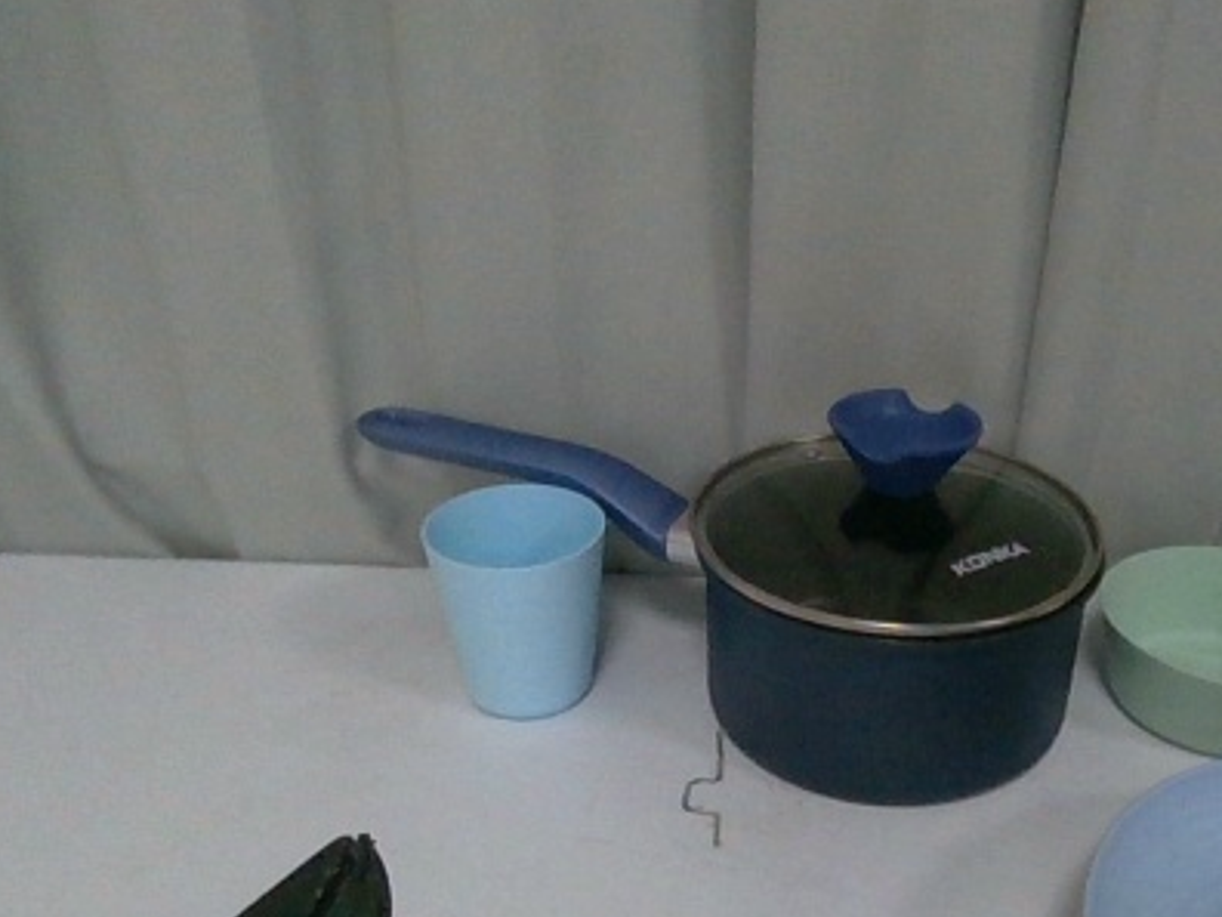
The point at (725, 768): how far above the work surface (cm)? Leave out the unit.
0.0
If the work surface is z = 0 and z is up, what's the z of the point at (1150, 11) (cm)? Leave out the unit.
28.3
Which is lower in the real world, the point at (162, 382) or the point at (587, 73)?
point at (162, 382)
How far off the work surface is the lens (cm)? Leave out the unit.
32.7
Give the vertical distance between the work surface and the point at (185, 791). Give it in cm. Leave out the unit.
0.0
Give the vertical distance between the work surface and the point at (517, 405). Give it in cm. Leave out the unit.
10.8
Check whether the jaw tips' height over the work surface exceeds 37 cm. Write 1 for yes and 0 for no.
0
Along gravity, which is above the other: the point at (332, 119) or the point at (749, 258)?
point at (332, 119)
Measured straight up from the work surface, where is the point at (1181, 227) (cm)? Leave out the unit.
19.9
